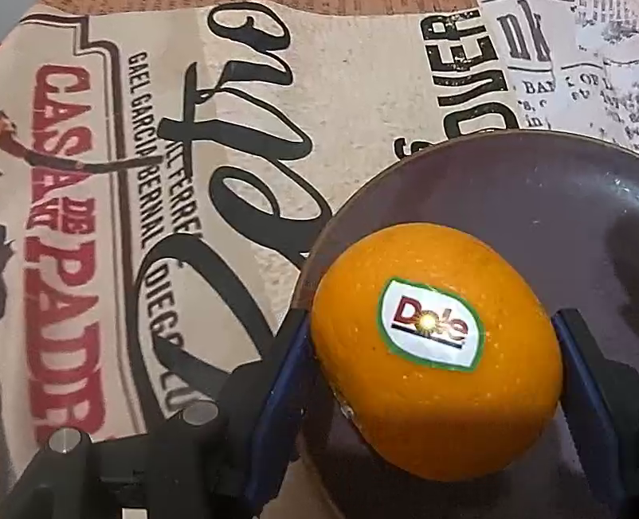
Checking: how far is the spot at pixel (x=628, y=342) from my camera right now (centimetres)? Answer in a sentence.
The spot at pixel (x=628, y=342) sits 15.5 centimetres from the camera.
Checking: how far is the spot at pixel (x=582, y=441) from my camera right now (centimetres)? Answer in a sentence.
The spot at pixel (x=582, y=441) sits 8.1 centimetres from the camera.
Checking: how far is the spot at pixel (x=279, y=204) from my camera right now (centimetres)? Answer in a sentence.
The spot at pixel (x=279, y=204) sits 21.8 centimetres from the camera.
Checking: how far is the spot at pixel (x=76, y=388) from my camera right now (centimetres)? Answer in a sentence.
The spot at pixel (x=76, y=388) sits 17.7 centimetres from the camera.
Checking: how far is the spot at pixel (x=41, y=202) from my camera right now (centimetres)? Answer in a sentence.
The spot at pixel (x=41, y=202) sits 22.2 centimetres from the camera.
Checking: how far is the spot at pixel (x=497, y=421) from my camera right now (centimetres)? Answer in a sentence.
The spot at pixel (x=497, y=421) sits 8.3 centimetres from the camera.
